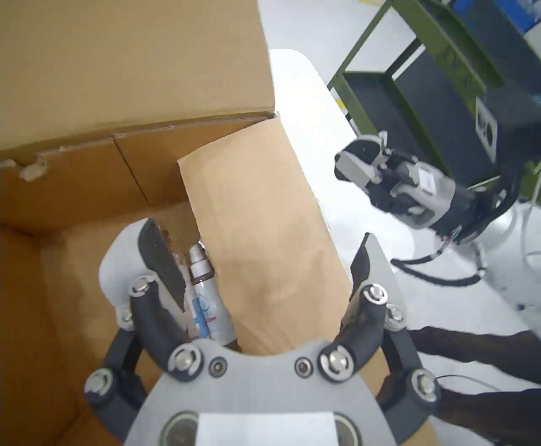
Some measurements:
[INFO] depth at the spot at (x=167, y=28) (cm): 15.2
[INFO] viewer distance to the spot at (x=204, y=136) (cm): 19.9
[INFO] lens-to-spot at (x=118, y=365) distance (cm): 6.7
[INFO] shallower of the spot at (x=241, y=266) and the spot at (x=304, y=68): spot at (x=241, y=266)
